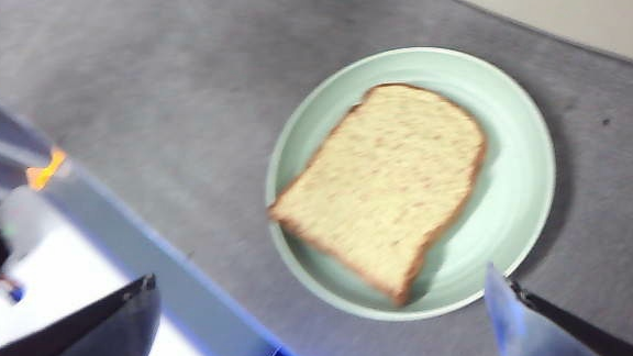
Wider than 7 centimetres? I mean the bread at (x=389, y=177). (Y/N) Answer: Y.
